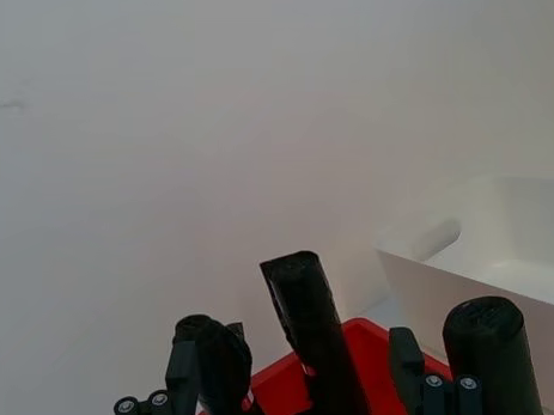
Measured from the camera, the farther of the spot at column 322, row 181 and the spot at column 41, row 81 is the spot at column 322, row 181.
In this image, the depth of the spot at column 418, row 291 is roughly 17.7 in.
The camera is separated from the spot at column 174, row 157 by 18.0 in.
